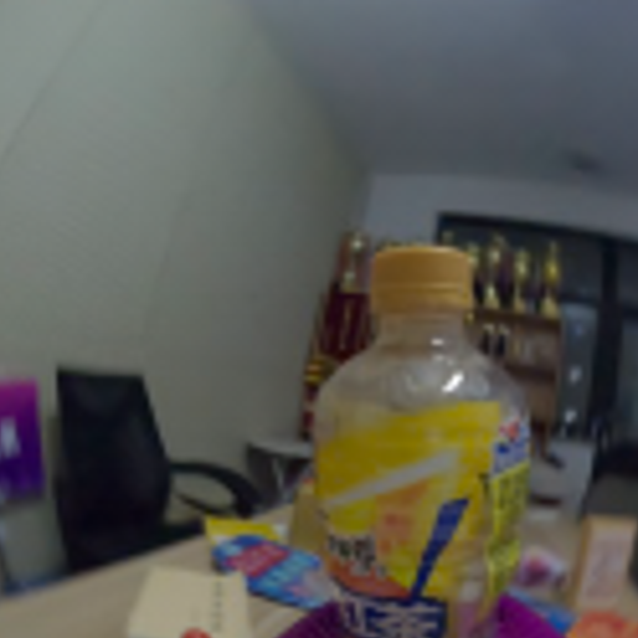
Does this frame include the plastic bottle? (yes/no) Yes
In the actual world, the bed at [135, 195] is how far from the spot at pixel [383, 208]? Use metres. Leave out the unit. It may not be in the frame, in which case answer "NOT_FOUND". NOT_FOUND
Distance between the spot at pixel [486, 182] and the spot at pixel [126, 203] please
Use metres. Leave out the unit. 2.91
